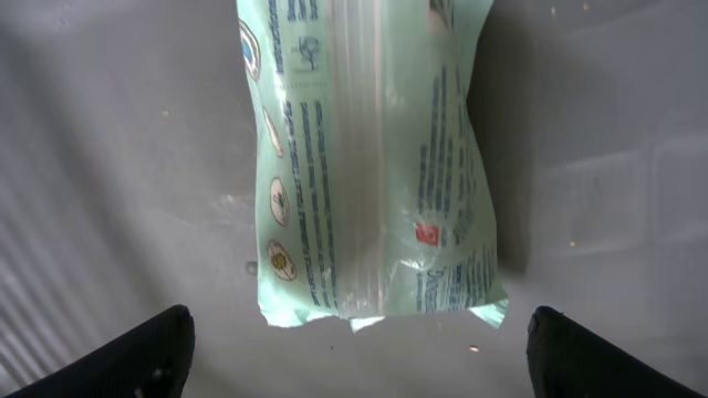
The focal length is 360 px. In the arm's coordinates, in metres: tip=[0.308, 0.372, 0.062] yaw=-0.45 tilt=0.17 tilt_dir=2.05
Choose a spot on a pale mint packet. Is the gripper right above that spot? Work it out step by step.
Pale mint packet: pixel (377, 224)
Going straight down, the gripper lands at: (354, 314)
Gap right in the image ≈ 0.006 m
Gap up in the image ≈ 0.026 m
Image right, in the arm's axes = (cos(yaw), sin(yaw)) = (cos(-0.45), sin(-0.45)) = (0.900, -0.435)
Image up, in the arm's axes = (-sin(yaw), cos(yaw)) = (0.435, 0.900)
Move = gap right × image right + gap up × image up = 0.006 × (0.900, -0.435) + 0.026 × (0.435, 0.900) = (0.017, 0.021) m
New position = tip + move = (0.308, 0.372) + (0.017, 0.021) = (0.325, 0.393) m
Length of the move = √(0.017² + 0.021²) = 0.027 m
Lined up (within 0.02 m)? 0.027 ≥ 0.02, so no
